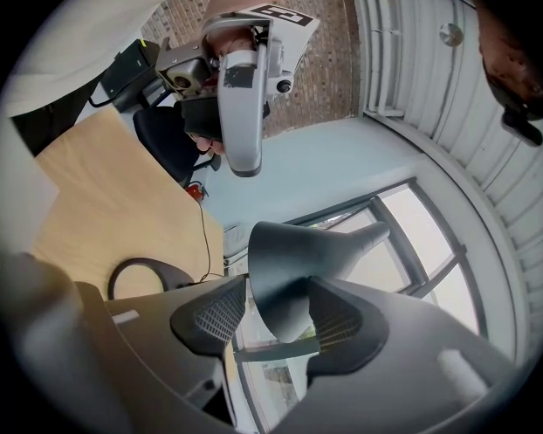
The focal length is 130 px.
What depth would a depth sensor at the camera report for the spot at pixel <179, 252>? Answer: 0.306 m.
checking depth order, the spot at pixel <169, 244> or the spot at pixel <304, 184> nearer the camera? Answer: The spot at pixel <169, 244>.
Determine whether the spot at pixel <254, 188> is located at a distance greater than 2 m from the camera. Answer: Nope.
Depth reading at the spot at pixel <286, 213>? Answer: 1.062 m.
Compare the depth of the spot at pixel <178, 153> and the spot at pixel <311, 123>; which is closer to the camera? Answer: The spot at pixel <178, 153>.
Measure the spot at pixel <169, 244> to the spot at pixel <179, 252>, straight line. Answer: 0.035 m.
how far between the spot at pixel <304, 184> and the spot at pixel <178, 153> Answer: 0.967 m.
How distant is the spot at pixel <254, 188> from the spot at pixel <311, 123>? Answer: 1.261 m.
